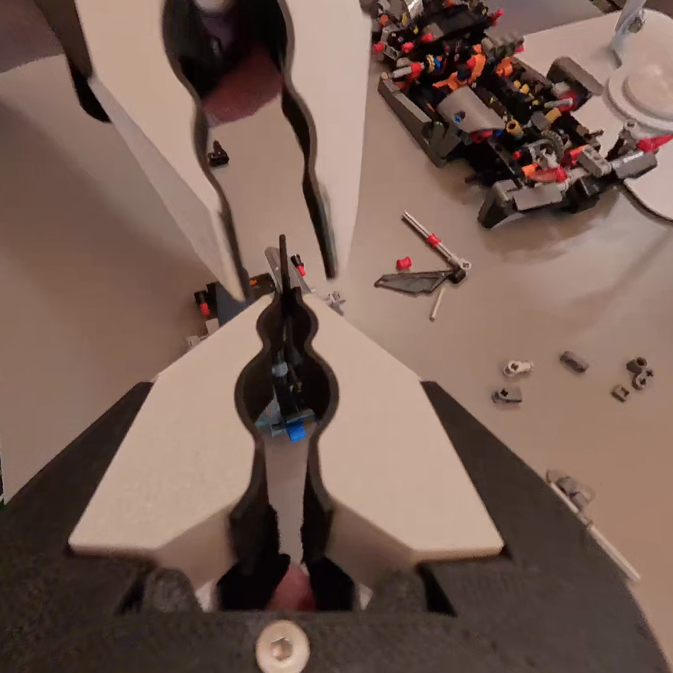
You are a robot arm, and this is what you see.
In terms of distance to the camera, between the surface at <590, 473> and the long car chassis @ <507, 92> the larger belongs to the long car chassis @ <507, 92>.
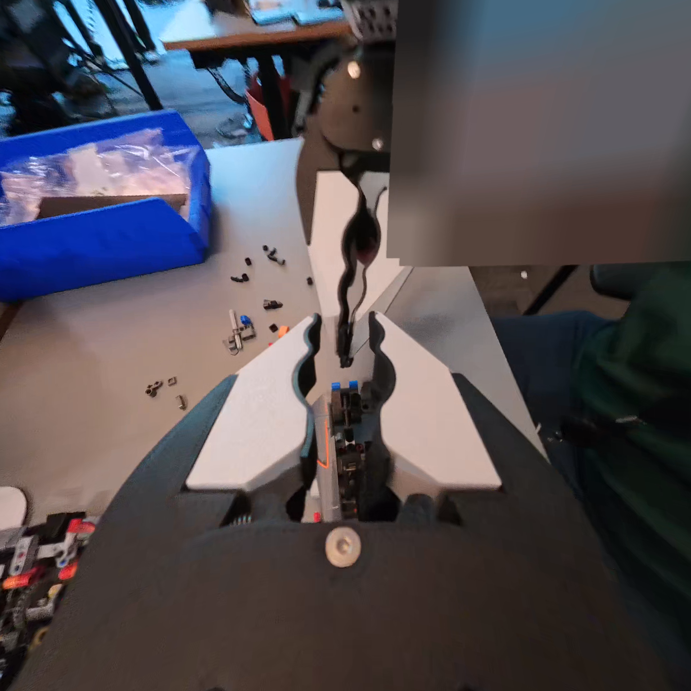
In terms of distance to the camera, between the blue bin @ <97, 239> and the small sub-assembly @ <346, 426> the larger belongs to the blue bin.
